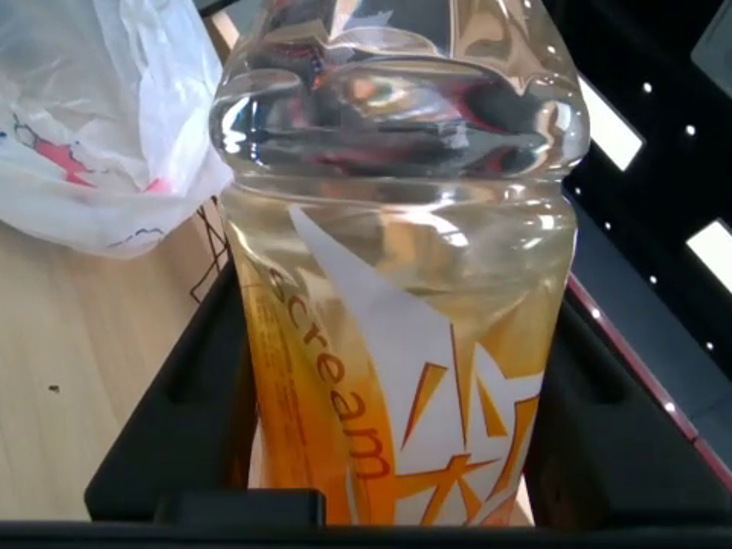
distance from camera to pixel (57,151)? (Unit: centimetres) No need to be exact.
36

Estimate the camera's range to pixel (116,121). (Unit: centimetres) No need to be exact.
40

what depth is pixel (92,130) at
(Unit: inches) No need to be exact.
16

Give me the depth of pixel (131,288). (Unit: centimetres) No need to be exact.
36

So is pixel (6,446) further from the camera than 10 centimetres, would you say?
Yes

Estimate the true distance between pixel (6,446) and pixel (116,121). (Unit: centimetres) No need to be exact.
29

